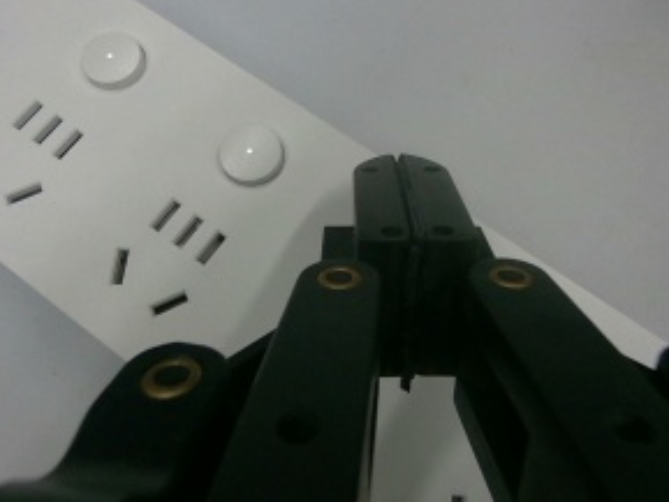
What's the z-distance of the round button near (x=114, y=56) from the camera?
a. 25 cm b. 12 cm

b

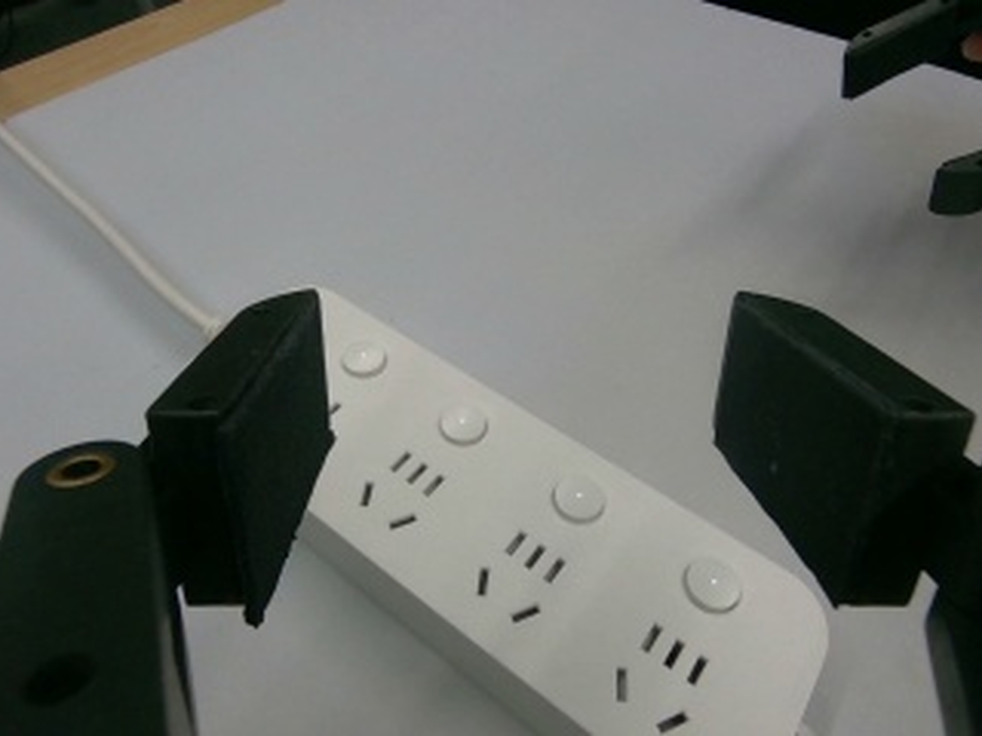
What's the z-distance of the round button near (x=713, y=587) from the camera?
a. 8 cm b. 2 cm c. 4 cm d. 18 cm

d

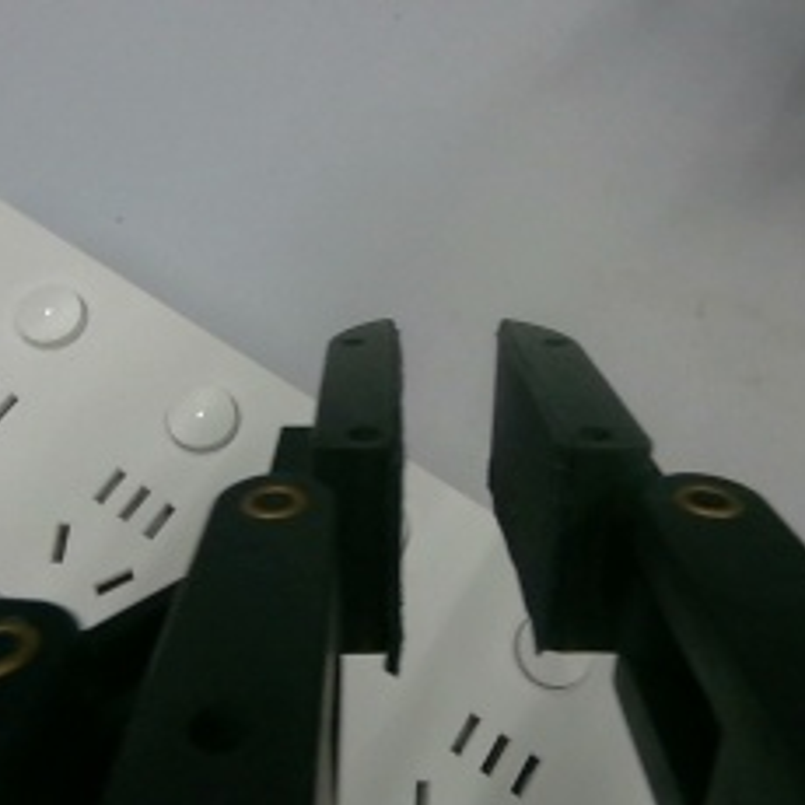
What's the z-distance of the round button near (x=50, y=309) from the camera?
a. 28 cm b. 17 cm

b

